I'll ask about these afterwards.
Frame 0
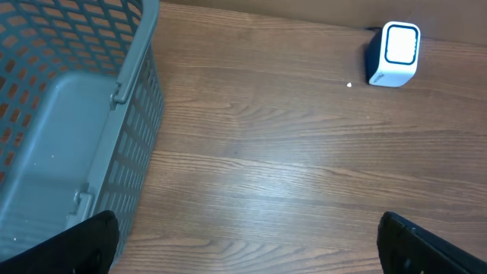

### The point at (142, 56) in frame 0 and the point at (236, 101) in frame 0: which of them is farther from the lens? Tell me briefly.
My answer is the point at (236, 101) in frame 0.

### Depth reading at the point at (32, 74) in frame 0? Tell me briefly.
Roughly 18.2 inches from the viewpoint.

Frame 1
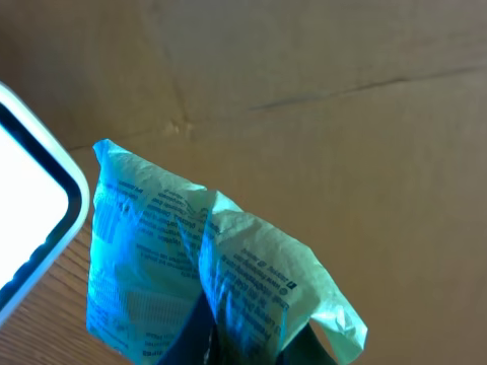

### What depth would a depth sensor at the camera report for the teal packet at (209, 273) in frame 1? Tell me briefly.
3.1 inches from the camera.

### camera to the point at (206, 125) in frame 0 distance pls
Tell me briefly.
Depth: 21.1 inches.

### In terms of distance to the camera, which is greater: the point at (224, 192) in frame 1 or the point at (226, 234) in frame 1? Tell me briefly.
The point at (224, 192) in frame 1 is further away.

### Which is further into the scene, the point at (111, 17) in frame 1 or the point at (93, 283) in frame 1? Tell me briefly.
The point at (111, 17) in frame 1, it's more distant.

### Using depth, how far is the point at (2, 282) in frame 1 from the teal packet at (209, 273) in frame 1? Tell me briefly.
It's about 4.2 inches.

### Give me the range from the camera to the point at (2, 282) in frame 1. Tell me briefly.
5.3 inches or so.

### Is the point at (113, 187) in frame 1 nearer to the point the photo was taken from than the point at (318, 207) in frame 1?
Yes.

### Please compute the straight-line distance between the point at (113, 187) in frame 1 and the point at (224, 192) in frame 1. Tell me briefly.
Roughly 6.4 inches.

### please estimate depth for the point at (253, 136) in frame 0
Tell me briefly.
It's 21.2 inches away.

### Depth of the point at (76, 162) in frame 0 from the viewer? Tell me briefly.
I'd say 19.2 inches.

